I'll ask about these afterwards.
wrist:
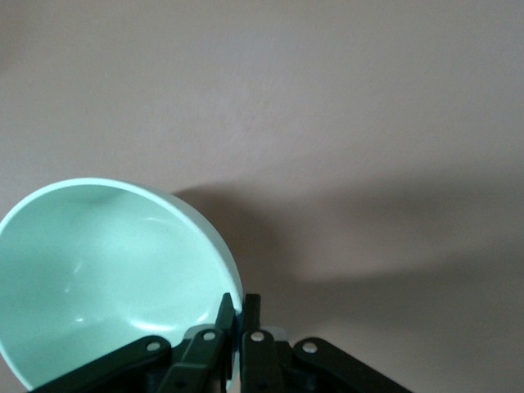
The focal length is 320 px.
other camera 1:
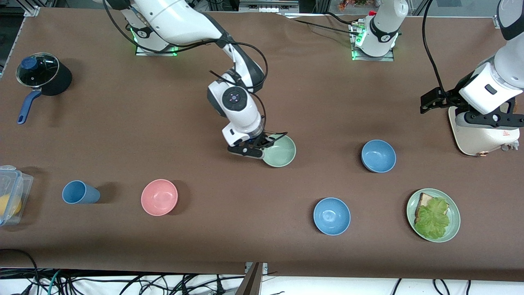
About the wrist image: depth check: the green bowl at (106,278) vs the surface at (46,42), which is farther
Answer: the surface at (46,42)
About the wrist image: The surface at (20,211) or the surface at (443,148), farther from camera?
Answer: the surface at (443,148)
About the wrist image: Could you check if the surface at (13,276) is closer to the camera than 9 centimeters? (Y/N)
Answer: N
